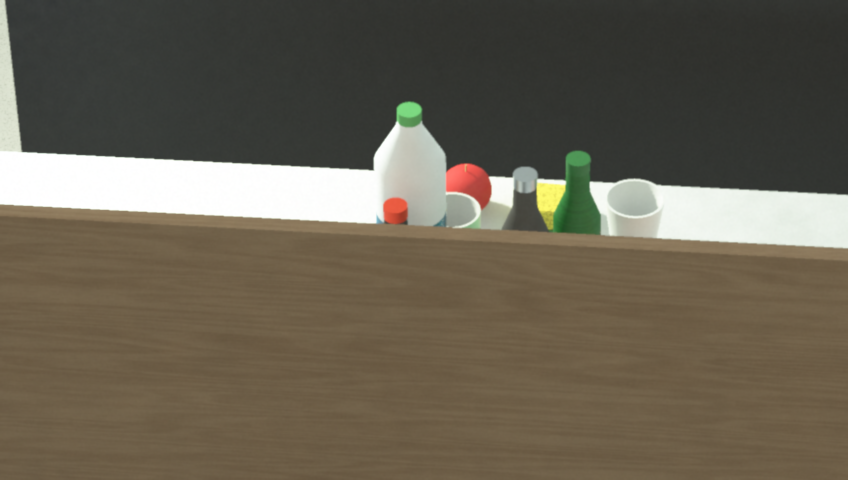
Input: What is the distance between pixel (214, 26) and the cup seen at (634, 208), measured point to point? A rough figure will do. Use a full sentence.
Output: Measured in 3D, the distance from pixel (214, 26) to the cup seen at (634, 208) is 0.7 meters.
Input: Depth of pixel (548, 227) from the viewer? A rough figure will do. Use a full sentence.
Output: From where the picture was taken, pixel (548, 227) is about 4.7 meters away.
Input: How far does the cup seen at (634, 208) lie from the point of view of this shot? A rough figure will do. Use a full sentence.
Output: The camera depth at the cup seen at (634, 208) is 4.6 meters.
Input: Can you tell how far pixel (97, 252) is from the camera? A rough figure will do. Use a full sentence.
Output: The z-distance from the camera to pixel (97, 252) is 3.8 meters.
Input: what's the real distance pixel (118, 44) to pixel (437, 203)
A rough figure will do. Use a full sentence.
Output: The actual distance between pixel (118, 44) and pixel (437, 203) is close to 0.8 meters.
Input: What's the distance from my viewpoint to pixel (611, 203)? A rough figure will do. Use a full sentence.
Output: The depth of pixel (611, 203) is 4.6 meters.
